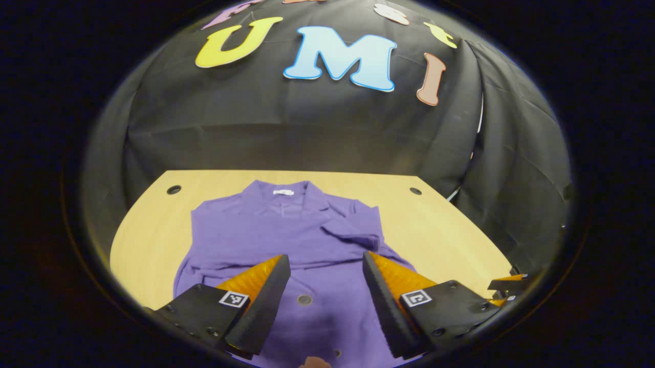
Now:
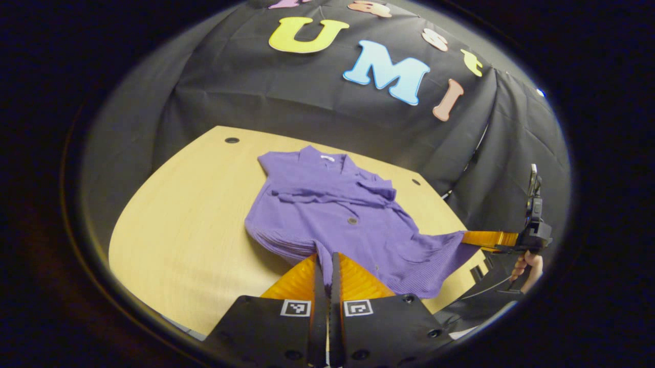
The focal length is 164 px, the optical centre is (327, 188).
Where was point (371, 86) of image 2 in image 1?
[325, 79]
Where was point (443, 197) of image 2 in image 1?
[451, 198]
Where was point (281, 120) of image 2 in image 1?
[226, 150]
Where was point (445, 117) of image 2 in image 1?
[434, 101]
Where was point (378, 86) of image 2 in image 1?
[335, 76]
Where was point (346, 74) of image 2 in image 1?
[287, 72]
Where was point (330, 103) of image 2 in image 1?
[276, 114]
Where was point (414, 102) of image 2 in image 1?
[389, 87]
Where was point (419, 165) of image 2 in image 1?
[416, 167]
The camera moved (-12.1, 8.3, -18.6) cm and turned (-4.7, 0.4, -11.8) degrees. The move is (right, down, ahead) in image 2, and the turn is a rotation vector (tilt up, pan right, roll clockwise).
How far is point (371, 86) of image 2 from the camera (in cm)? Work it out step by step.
Match in image 1: (325, 79)
Lens distortion: too large to triangulate
Depth by eye ~ 57.2 cm
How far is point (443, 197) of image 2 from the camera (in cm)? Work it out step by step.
Match in image 1: (451, 198)
Lens distortion: too large to triangulate
Depth by eye ~ 92.9 cm
